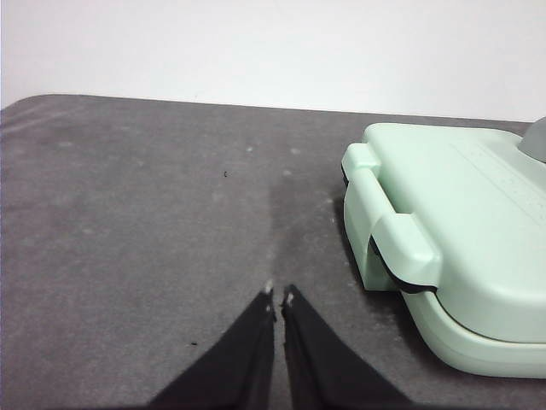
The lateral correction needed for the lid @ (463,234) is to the right.
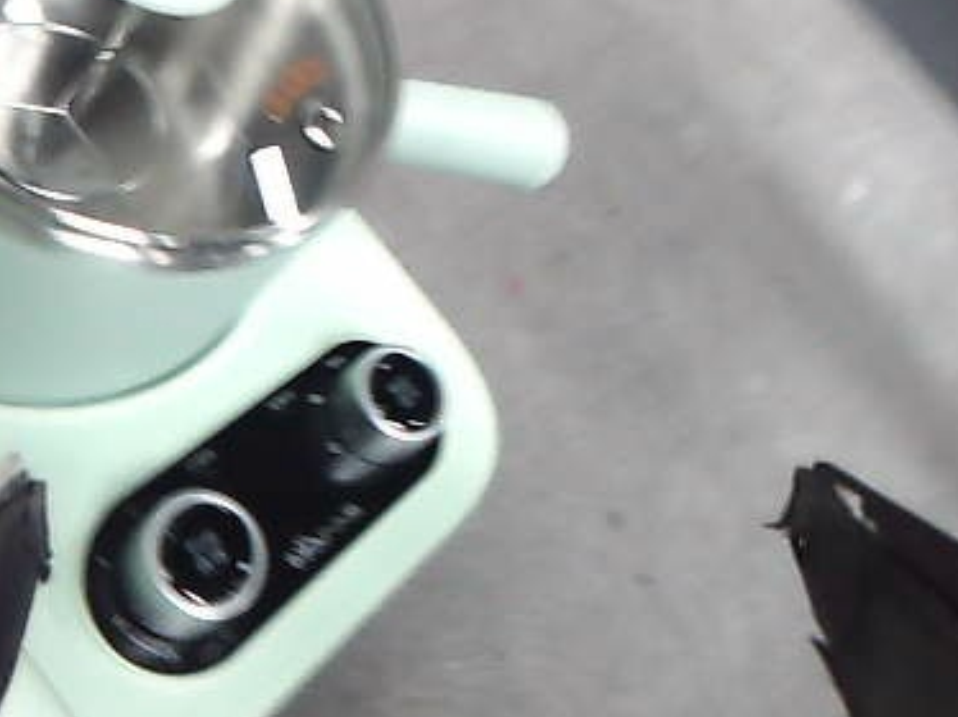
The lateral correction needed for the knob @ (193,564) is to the left.
